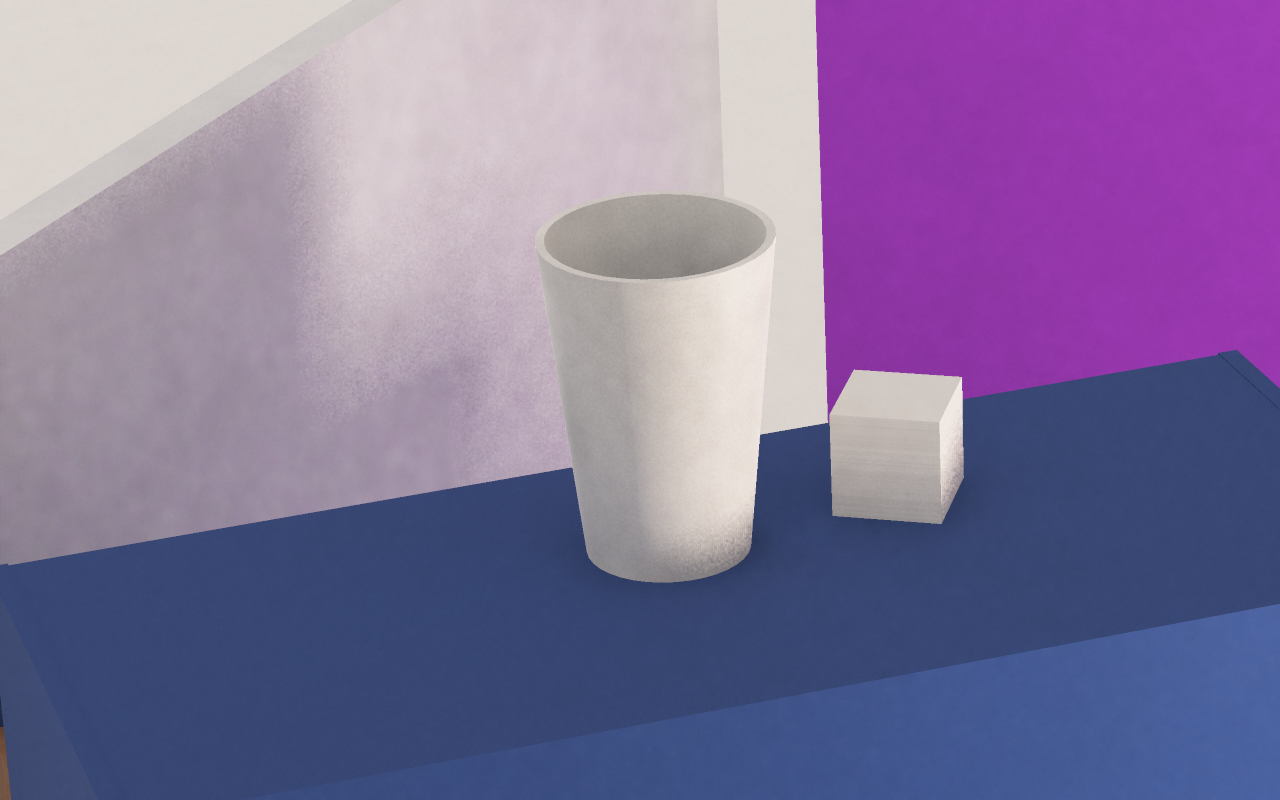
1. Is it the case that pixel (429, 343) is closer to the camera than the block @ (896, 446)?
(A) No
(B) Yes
A
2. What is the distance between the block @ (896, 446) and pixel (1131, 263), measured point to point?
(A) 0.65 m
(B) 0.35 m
A
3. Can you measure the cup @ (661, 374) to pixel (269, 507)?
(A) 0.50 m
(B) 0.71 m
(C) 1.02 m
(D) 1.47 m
A
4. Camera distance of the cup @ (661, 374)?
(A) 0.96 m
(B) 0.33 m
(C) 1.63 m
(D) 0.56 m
C
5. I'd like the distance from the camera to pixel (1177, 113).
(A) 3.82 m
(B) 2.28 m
B
